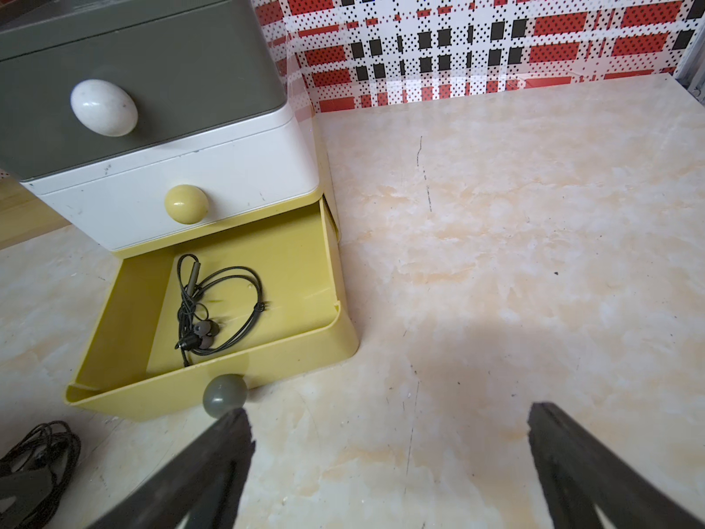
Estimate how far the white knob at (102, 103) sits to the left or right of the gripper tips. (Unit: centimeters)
16.6 centimeters to the left

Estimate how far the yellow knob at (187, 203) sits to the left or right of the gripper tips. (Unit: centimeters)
15.6 centimeters to the left

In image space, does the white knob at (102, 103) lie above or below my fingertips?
above

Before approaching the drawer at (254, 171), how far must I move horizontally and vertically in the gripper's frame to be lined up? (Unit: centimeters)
11.1 centimeters to the left; 4.0 centimeters up

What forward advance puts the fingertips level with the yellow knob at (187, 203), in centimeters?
15.7 centimeters

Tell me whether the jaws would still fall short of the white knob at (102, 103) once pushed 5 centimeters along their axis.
yes

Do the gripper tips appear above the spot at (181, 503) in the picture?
yes

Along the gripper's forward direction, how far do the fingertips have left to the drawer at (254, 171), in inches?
7.1 inches

